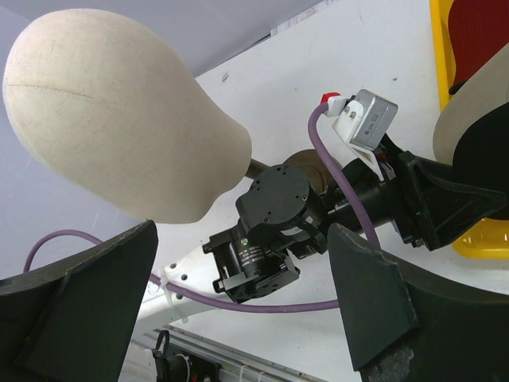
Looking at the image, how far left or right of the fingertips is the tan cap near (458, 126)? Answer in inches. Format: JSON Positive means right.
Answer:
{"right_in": 8.9}
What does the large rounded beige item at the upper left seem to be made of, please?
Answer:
Stitched fabric, it seems.
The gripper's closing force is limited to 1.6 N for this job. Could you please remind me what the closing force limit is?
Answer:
1.6 N
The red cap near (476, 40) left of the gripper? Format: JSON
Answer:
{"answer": false}
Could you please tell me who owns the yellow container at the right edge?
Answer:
I can't tell from the photo.
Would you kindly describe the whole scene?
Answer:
A robot arm with a black gripper and a small silver camera-like device reaches across a white surface, with a purple cable running along it. A large beige rounded item is at the upper left, and a yellow container with dark red, beige and black items is at the right. Two dark gripper fingers show at the bottom of the view.
